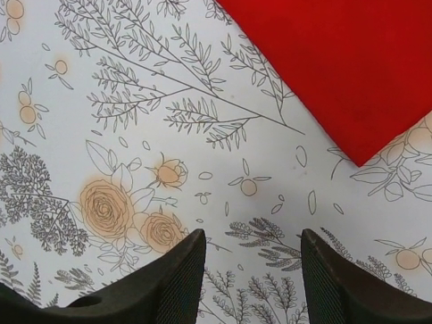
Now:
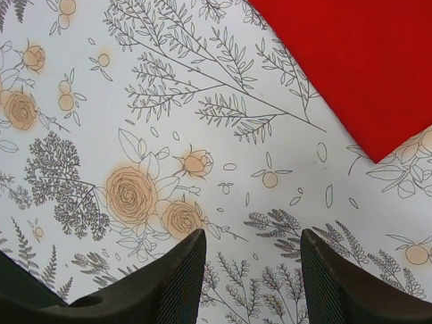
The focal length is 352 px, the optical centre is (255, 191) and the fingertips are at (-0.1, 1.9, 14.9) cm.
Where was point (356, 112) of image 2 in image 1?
[335, 112]
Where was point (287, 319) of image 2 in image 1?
out of view
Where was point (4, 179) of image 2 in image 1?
out of view
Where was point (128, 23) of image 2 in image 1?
[82, 25]
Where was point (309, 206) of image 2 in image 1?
[291, 213]
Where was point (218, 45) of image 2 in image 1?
[180, 44]
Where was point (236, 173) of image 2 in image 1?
[212, 182]
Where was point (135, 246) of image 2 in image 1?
[116, 261]
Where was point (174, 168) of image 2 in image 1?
[148, 179]
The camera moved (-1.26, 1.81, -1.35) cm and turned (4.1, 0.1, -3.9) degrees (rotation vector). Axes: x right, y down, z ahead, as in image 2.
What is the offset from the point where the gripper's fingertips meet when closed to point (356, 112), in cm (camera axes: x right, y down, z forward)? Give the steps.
Match in image 1: (335, 112)
Lens distortion: small
Corrected for the turn = (335, 112) rotated by (-4.1, -0.1, 3.9) degrees = (338, 144)
Shift in y = 144 - 112 = 32 px
Pixels from centre = 144 - 191 = -47 px
Depth = (focal length × move down - pixels from centre × move ahead) / shift = (352 × 1.81 - (-47) × (-1.35)) / 32 = (637.12 - 63.45) / 32 = 573.67 / 32 = 17.9 cm
Right of the camera = (x - centre x) × depth / focal length = (356 - 255) × 17.9 / 352 = 5.1 cm
Down from the camera = (y - centre y) × depth / focal length = (112 - 191) × 17.9 / 352 = -4.0 cm
Offset = (right, down, depth) - fingertips = (5.1, -4.0, 17.9) - (-0.1, 1.9, 14.9) = (5.2, -5.9, 3.0) cm
Between the fingers? no
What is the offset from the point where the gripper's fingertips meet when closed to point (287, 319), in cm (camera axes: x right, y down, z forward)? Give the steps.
Match in image 1: out of view, so can't triangulate
Depth by eye ≈ 21.5 cm
Right of the camera = (x - centre x) × depth / focal length = (287 - 255) × 21.5 / 352 = 2.0 cm
Down from the camera = (y - centre y) × depth / focal length = (319 - 191) × 21.5 / 352 = 7.8 cm
Offset = (right, down, depth) - fingertips = (2.0, 7.8, 21.5) - (-0.1, 1.9, 14.9) = (2.1, 5.9, 6.6) cm
Between the fingers? no
